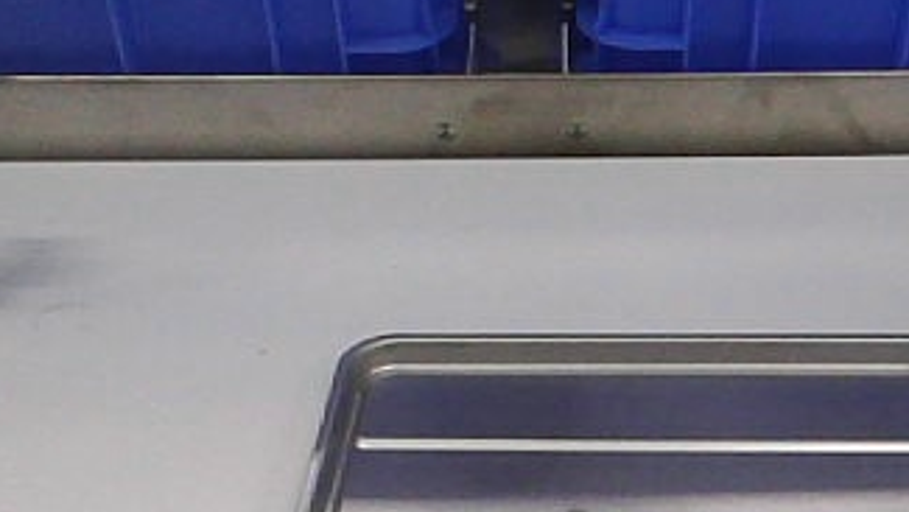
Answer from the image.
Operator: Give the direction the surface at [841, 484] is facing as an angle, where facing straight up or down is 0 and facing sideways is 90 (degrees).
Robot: 1
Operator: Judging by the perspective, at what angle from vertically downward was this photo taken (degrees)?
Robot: 60
